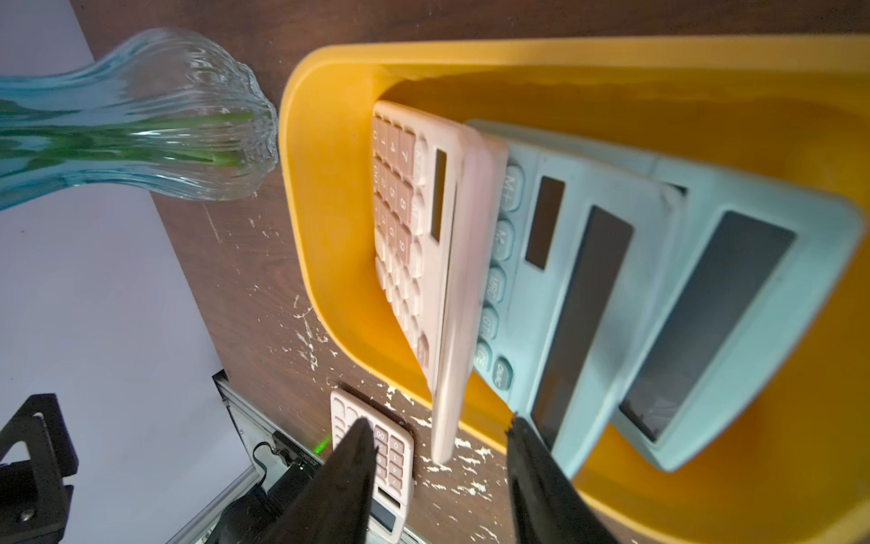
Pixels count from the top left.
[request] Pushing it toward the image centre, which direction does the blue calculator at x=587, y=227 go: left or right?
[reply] left
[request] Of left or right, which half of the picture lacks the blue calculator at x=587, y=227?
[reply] left
